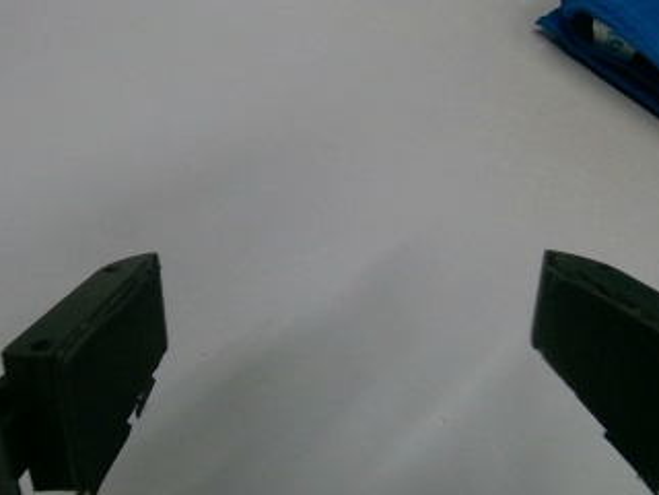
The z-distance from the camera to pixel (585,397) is 8.4 cm.
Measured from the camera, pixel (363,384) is 13.4 cm away.
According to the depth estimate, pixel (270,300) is 14.5 cm from the camera.
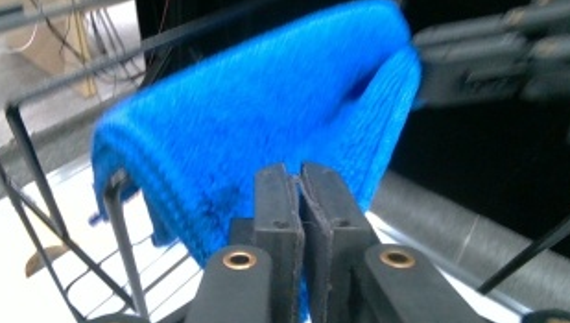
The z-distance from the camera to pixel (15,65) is 162.3 cm.
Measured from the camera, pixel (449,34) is 18.7 cm away.
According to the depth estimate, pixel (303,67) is 15.0 cm from the camera.
